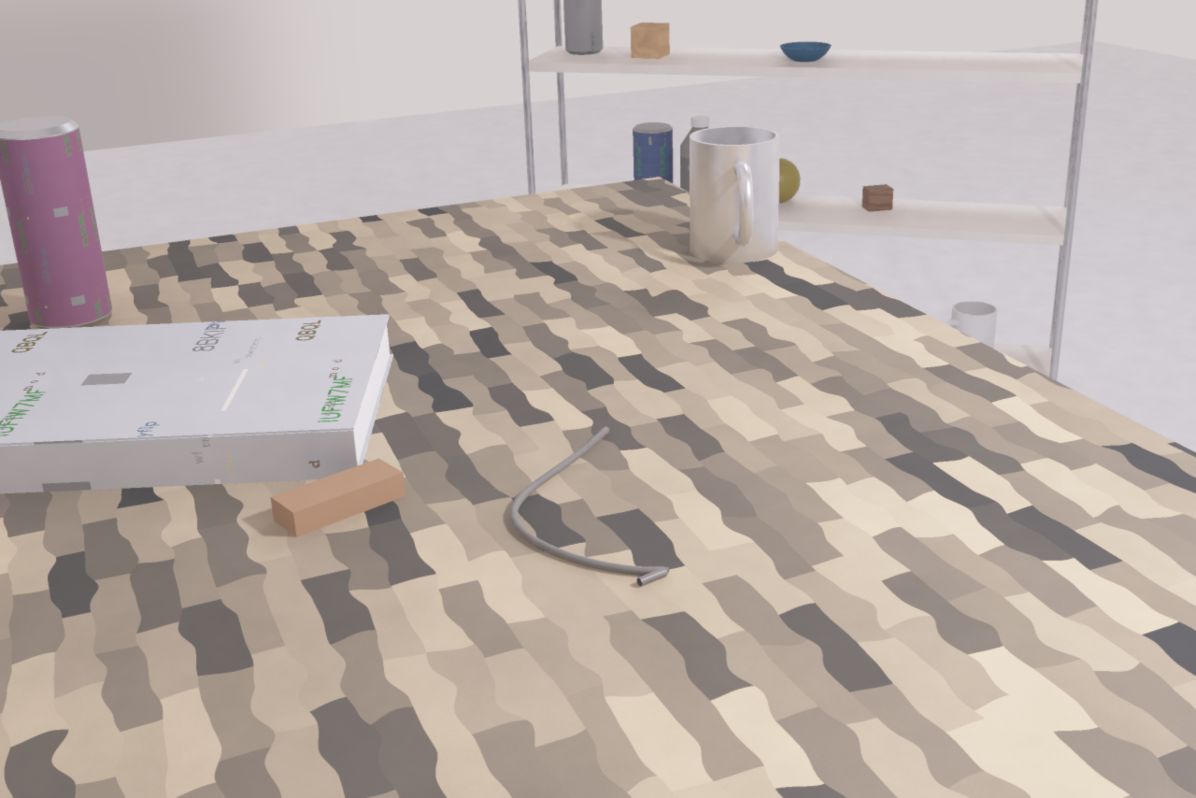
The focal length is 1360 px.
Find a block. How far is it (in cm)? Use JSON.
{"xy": [337, 497], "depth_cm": 64.1}
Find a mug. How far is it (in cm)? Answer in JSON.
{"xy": [733, 193], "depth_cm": 97.3}
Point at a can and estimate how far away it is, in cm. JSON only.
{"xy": [53, 222], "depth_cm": 87.2}
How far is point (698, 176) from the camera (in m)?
0.98
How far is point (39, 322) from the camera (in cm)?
90.0
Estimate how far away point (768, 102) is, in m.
5.49
